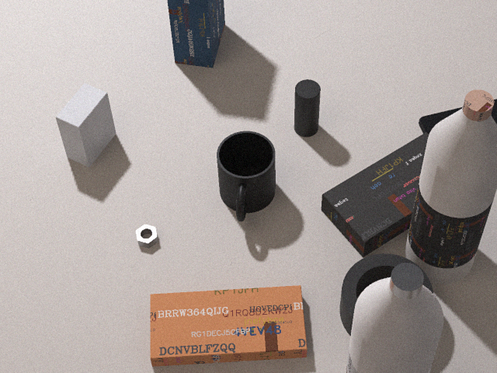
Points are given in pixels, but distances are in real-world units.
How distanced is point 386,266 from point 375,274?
0.072 ft

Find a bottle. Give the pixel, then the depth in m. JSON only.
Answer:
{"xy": [395, 325], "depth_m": 0.941}

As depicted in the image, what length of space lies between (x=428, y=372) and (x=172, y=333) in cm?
32.9

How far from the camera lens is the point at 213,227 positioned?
52.01 inches

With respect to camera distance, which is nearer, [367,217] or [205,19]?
[367,217]

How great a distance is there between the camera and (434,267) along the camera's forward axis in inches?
48.65

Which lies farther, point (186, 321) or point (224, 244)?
point (224, 244)

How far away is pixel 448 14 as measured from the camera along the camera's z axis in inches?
60.30

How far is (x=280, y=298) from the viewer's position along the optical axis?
1232 millimetres

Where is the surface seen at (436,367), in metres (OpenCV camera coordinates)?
(0.226, 0.218, 1.200)

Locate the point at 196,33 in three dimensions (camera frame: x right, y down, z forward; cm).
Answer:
(-7.5, -21.8, 142.5)

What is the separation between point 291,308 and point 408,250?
170mm

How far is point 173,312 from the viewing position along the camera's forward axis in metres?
1.224

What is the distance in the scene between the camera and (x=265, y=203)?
1330 millimetres

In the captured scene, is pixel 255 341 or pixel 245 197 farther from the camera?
pixel 245 197

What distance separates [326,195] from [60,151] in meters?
0.383

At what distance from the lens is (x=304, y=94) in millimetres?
1337

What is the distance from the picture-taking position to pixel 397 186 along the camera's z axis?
1304 mm
